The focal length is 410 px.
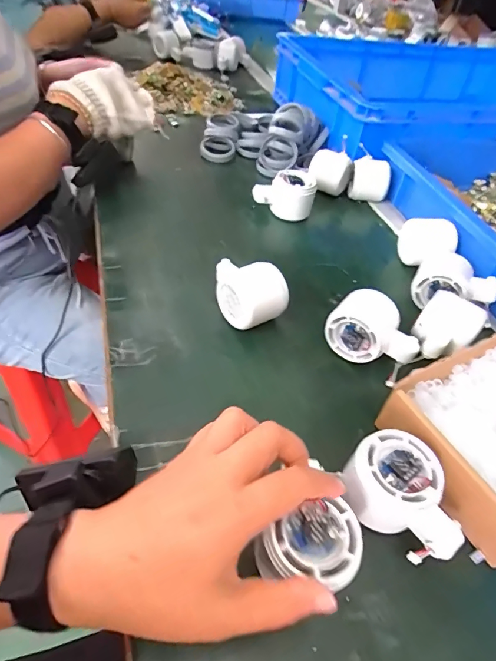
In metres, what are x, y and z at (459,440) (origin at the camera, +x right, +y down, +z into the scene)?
(0.165, 0.086, 0.316)

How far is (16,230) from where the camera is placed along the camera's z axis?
60.7cm

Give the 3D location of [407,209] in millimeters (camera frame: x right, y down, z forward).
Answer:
(238, -180, 604)

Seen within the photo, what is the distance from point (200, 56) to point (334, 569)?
1.148 metres

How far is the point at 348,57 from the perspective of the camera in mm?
875

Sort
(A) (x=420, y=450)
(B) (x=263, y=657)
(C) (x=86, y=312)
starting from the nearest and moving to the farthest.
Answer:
(B) (x=263, y=657), (A) (x=420, y=450), (C) (x=86, y=312)

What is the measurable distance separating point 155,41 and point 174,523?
1131 mm

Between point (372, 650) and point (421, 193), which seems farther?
point (421, 193)

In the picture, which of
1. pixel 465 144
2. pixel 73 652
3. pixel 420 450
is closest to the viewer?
pixel 420 450

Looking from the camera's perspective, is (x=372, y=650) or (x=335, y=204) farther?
(x=335, y=204)

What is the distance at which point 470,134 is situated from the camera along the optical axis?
0.687m

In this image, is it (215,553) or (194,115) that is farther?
(194,115)

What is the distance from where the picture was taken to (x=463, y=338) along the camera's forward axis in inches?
14.95

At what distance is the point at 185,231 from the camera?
20.84 inches

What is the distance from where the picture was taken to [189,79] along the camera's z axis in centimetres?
85.1

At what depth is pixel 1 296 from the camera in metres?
0.619

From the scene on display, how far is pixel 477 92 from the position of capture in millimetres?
1038

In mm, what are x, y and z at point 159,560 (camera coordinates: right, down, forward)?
(-43, 112, 197)

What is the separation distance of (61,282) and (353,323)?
0.490 metres

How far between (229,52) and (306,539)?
1118 millimetres

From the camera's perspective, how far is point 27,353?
1.987 feet

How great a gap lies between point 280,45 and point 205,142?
0.346 meters

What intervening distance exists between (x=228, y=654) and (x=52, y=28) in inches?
48.65
